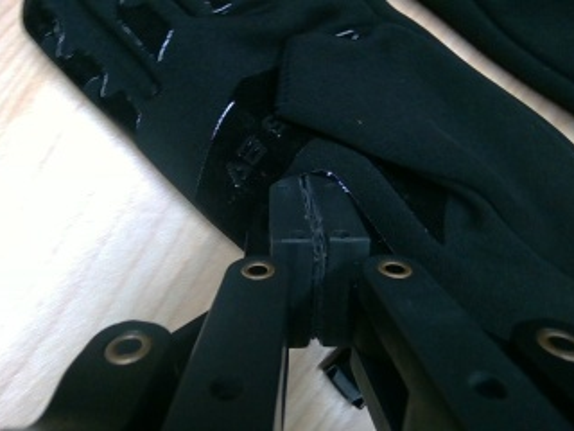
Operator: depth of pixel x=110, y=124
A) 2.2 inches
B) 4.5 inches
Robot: B) 4.5 inches
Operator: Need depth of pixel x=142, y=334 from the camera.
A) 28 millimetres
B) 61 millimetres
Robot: B) 61 millimetres
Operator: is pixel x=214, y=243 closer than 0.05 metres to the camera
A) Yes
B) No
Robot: B) No
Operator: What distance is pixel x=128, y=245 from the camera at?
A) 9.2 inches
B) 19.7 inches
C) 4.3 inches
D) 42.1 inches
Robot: C) 4.3 inches
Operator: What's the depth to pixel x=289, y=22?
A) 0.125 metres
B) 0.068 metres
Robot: A) 0.125 metres
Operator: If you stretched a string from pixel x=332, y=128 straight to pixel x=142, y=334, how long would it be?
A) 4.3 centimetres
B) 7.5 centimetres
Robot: B) 7.5 centimetres
